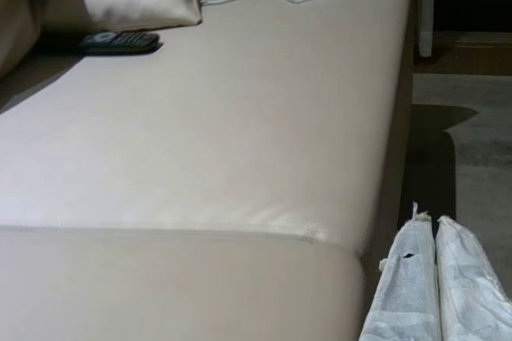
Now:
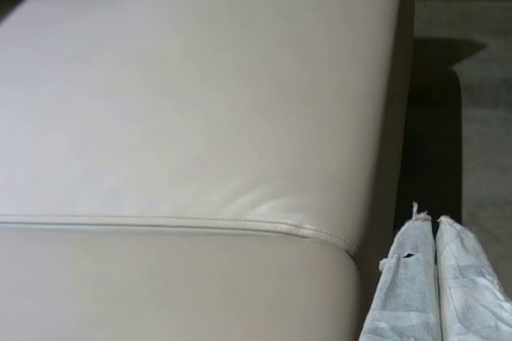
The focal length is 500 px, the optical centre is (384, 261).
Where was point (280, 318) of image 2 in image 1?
[298, 300]
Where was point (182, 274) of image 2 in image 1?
[214, 267]
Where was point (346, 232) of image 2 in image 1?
[354, 241]
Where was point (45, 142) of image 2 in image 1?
[97, 167]
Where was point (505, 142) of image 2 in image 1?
[495, 195]
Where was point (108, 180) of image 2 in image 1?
[151, 196]
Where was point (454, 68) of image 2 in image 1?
[448, 130]
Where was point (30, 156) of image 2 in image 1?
[83, 177]
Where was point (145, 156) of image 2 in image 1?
[182, 178]
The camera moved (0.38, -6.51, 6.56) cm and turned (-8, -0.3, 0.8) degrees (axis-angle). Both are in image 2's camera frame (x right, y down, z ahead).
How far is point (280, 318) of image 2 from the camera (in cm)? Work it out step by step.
Same point in image 1: (298, 300)
Lens distortion: small
Without the rotation = (298, 300) rotated by (8, 0.3, -0.8) degrees = (301, 231)
Parallax in y = 231 - 318 = -87 px
Pixels from centre = 231 - 261 = -30 px
Depth = (focal length * move down - pixels from centre * move ahead) / parallax = (500 * (-6.51) - (-30) * 6.56) / (-87) = (-3255 - (-196.8)) / (-87) = -3058.2 / (-87) = 35.2 cm
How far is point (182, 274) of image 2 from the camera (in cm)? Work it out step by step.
Same point in image 1: (214, 267)
Lens distortion: small
Without the rotation = (214, 267) rotated by (8, 0.3, -0.8) degrees = (215, 199)
Parallax in y = 199 - 274 = -75 px
Pixels from centre = 199 - 261 = -62 px
Depth = (focal length * move down - pixels from centre * move ahead) / parallax = (500 * (-6.51) - (-62) * 6.56) / (-75) = (-3255 - (-406.72)) / (-75) = -2848.28 / (-75) = 38.0 cm
